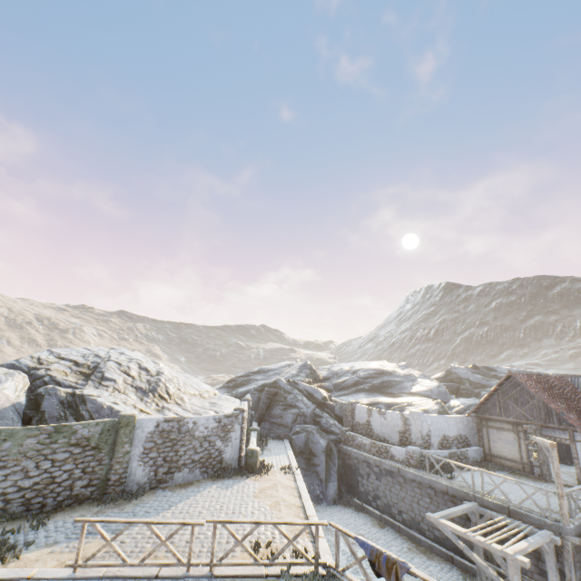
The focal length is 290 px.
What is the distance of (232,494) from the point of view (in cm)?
1291

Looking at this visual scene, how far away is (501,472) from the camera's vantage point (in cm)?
1775

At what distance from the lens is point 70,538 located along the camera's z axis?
359 inches

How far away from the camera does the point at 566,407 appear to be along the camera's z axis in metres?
16.7

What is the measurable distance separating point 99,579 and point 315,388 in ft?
70.3

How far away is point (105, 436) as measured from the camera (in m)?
12.3

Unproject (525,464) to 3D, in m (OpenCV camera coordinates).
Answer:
(14.12, 10.46, 17.48)

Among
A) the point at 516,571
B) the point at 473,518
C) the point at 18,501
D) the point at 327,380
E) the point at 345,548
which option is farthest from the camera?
the point at 327,380

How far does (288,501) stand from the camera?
1244 cm

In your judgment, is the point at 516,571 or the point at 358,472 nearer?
the point at 516,571

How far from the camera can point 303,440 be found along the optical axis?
2228 cm

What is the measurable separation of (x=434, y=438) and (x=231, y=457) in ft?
42.9

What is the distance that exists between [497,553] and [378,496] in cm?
960

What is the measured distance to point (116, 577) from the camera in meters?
7.52

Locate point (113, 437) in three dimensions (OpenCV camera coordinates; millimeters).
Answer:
(-7594, 6273, 12430)

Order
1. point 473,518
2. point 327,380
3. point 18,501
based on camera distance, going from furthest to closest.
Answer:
point 327,380 > point 473,518 > point 18,501

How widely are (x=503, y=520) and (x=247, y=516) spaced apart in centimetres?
1090

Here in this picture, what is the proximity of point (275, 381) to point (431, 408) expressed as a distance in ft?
44.5

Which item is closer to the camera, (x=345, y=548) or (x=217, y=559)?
(x=217, y=559)

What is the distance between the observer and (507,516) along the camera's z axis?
42.7 feet

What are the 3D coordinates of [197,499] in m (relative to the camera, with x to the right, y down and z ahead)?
(-3.91, 8.80, 12.21)

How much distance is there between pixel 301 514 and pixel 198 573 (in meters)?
4.77

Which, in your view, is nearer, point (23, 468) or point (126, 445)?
point (23, 468)
